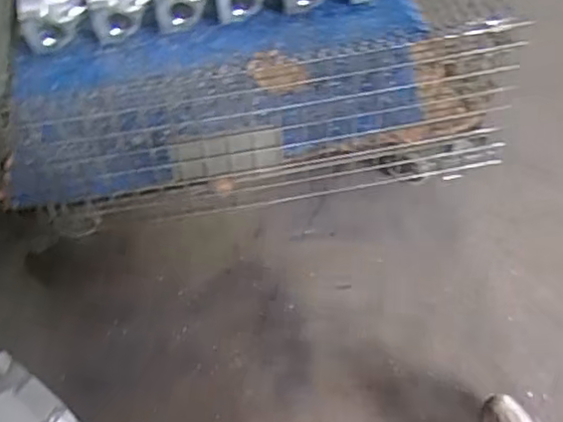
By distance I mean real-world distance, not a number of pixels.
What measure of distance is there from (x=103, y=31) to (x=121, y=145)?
1.890 feet

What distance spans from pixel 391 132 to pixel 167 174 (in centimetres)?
51.0

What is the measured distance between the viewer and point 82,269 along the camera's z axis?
63.16 inches

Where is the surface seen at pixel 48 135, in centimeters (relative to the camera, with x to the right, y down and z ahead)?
(-47.6, -15.3, 128.7)

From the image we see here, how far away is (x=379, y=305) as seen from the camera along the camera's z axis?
4.996ft

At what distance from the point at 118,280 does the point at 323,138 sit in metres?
0.611

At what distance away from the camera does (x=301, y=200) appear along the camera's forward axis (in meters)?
1.486

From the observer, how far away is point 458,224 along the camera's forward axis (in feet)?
5.095

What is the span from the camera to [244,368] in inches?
57.44

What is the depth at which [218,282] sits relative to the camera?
155.5 centimetres

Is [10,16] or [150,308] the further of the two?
[10,16]

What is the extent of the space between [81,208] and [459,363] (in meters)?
0.923

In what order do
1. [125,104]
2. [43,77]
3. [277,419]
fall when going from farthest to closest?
[43,77], [277,419], [125,104]

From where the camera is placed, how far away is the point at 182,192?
142.5 cm

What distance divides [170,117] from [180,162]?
0.110 meters

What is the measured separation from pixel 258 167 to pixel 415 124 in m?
0.368

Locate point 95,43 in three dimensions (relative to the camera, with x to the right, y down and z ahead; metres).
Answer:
(-0.520, -0.470, 1.755)

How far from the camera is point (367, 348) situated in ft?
4.902

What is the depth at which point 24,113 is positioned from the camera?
4.062 feet

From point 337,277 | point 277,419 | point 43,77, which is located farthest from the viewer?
point 43,77

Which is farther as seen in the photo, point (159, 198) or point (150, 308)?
point (150, 308)

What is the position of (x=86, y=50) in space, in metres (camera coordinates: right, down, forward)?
(-0.548, -0.450, 1.755)

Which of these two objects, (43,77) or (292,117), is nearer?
(292,117)
